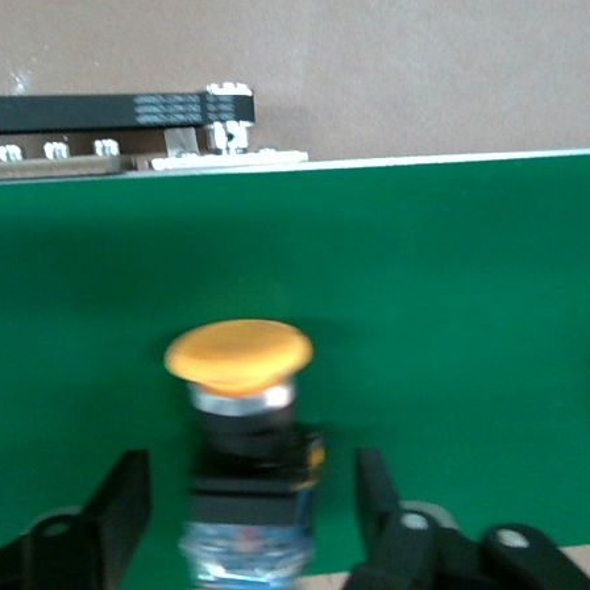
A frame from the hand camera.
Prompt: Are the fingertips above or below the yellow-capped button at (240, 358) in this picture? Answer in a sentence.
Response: The fingertips appear below the yellow-capped button at (240, 358) in the picture.

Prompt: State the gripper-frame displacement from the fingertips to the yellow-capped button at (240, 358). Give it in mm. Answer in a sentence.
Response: The move is 2 millimetres to the left, 41 millimetres up and 13 millimetres back.

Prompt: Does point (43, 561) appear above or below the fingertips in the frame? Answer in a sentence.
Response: Point (43, 561) appears below the fingertips in the frame.

